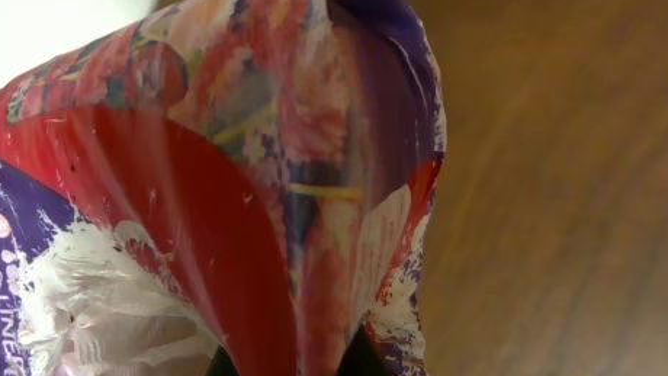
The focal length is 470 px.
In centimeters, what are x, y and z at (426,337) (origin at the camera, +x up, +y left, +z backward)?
(-7.3, -4.4, -24.0)

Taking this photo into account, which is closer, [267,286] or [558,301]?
[267,286]

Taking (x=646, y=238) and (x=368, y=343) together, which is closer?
(x=368, y=343)

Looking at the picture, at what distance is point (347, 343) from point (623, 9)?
0.187 meters

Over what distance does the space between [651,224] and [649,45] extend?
6.9cm

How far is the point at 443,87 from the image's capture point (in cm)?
22.4

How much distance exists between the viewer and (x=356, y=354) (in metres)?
0.071

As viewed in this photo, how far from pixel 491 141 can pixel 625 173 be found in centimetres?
5.1

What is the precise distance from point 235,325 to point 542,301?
18.3cm

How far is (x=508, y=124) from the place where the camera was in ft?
0.702

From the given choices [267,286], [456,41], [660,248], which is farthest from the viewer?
[456,41]

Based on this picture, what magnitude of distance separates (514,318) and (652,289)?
0.053 metres

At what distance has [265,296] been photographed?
0.069 metres

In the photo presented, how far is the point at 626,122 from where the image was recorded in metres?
0.196

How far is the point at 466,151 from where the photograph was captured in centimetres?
22.3

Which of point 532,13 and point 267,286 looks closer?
point 267,286

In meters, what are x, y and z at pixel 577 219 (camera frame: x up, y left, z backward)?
(-0.013, -0.100, -0.207)

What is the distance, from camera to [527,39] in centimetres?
20.7

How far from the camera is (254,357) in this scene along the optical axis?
0.067 meters

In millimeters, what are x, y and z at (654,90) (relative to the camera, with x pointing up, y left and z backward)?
(38, -122, -191)

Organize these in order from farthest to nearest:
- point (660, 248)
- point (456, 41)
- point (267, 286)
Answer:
point (456, 41) > point (660, 248) > point (267, 286)

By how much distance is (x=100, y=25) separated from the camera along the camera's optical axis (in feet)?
0.860

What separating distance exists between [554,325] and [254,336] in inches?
7.30
